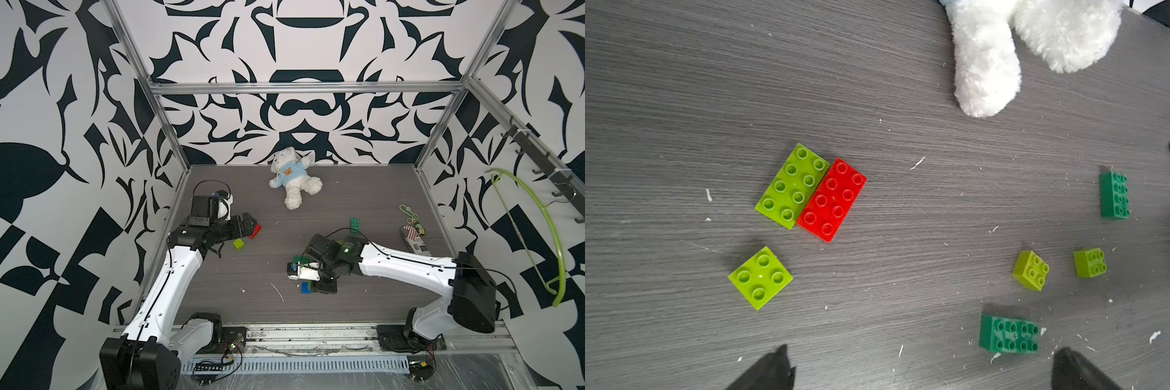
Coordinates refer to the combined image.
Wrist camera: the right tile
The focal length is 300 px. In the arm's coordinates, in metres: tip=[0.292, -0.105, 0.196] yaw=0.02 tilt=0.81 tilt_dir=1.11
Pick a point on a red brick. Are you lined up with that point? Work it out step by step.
Red brick: at (831, 199)
Going straight down, the gripper lands at: (824, 311)
Offset right in the picture ≈ -0.002 m
Offset up in the picture ≈ 0.087 m
Picture right, in the arm's axes = (cos(yaw), sin(yaw)) = (cos(0.02), sin(0.02)) = (1.000, 0.020)
Picture up, in the arm's axes = (-sin(yaw), cos(yaw)) = (-0.020, 1.000)
Move = offset right * picture right + offset up * picture up = -0.002 * (1.000, 0.020) + 0.087 * (-0.020, 1.000) = (-0.004, 0.087) m
Goal = tip + move = (0.292, -0.105) + (-0.004, 0.087) = (0.288, -0.018) m
Distance to move = sqrt((-0.004)^2 + 0.087^2) = 0.087 m
Lined up (within 0.02 m)? 0.087 >= 0.02, so no
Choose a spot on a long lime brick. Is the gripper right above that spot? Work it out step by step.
Long lime brick: at (792, 185)
Going straight down, the gripper lands at: (824, 311)
Offset right in the picture ≈ -0.034 m
Offset up in the picture ≈ 0.097 m
Picture right, in the arm's axes = (cos(yaw), sin(yaw)) = (cos(0.02), sin(0.02)) = (1.000, 0.020)
Picture up, in the arm's axes = (-sin(yaw), cos(yaw)) = (-0.020, 1.000)
Move = offset right * picture right + offset up * picture up = -0.034 * (1.000, 0.020) + 0.097 * (-0.020, 1.000) = (-0.036, 0.096) m
Goal = tip + move = (0.292, -0.105) + (-0.036, 0.096) = (0.256, -0.009) m
Distance to move = sqrt((-0.036)^2 + 0.096^2) = 0.103 m
Lined up (within 0.02 m)? 0.103 >= 0.02, so no
